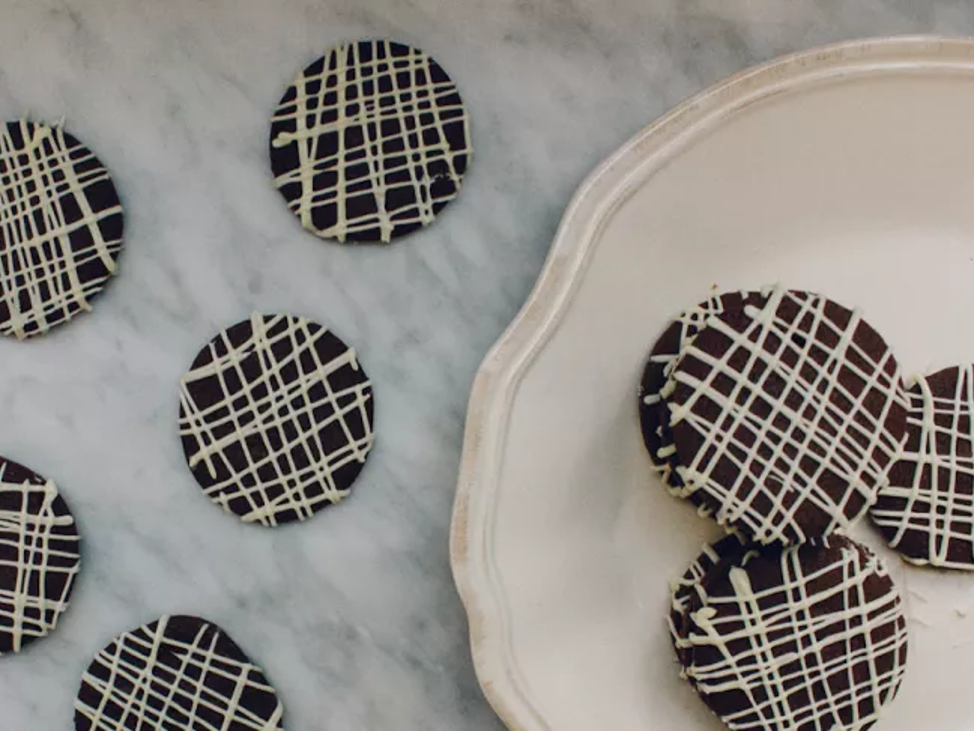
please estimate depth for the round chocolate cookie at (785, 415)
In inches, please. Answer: 13.6 in
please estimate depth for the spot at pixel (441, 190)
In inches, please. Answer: 14.6 in
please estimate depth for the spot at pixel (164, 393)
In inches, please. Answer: 15.2 in
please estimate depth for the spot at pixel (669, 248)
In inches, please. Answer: 13.8 in
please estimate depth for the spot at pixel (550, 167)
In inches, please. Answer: 14.7 in
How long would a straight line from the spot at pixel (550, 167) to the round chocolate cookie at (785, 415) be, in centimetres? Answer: 8.7 cm
